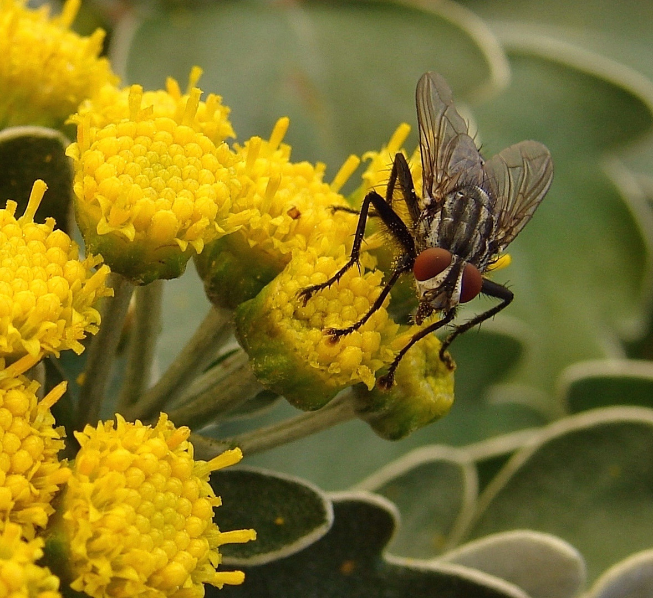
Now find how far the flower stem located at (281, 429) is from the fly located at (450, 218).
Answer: 12 millimetres
